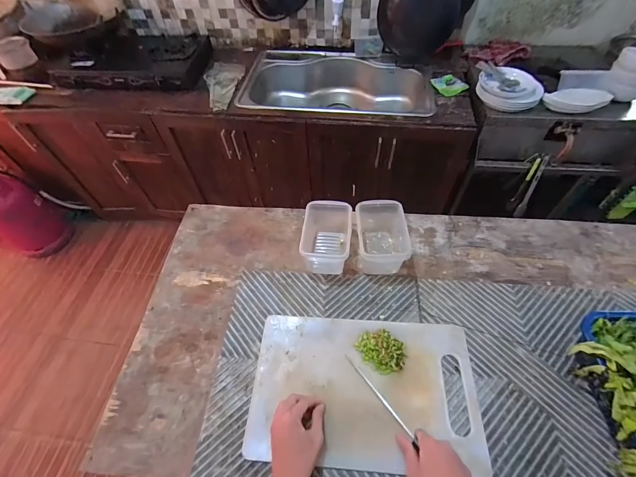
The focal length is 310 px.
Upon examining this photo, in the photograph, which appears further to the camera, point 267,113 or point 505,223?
point 267,113

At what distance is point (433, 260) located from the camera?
0.731 meters

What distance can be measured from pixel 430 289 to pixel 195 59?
153.7 centimetres

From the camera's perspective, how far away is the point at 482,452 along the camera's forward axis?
1.644 feet

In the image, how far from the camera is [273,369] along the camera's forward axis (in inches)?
23.37

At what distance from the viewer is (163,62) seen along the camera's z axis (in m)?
1.469

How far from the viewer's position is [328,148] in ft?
4.560

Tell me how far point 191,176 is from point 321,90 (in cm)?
83.7

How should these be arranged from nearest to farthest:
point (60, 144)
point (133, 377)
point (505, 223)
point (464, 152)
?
point (133, 377), point (505, 223), point (464, 152), point (60, 144)

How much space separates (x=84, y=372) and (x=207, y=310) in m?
1.316

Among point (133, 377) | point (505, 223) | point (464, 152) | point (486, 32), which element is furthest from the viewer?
point (486, 32)

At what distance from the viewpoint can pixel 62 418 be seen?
1.388 meters

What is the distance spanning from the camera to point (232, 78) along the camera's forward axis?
1.429 m

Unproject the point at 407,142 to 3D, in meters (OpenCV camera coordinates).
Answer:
(0.358, -0.383, 1.253)

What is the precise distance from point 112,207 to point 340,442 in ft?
6.685

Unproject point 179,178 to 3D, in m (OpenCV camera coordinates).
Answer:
(-0.788, -0.339, 1.782)

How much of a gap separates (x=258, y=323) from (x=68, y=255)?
6.141 ft

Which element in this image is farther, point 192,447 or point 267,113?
point 267,113

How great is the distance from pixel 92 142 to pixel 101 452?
1.718 m

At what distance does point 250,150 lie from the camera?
1435mm

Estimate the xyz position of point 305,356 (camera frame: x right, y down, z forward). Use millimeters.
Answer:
(-23, 229, 607)

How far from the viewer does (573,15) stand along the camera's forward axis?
1.337 m

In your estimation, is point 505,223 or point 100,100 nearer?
point 505,223
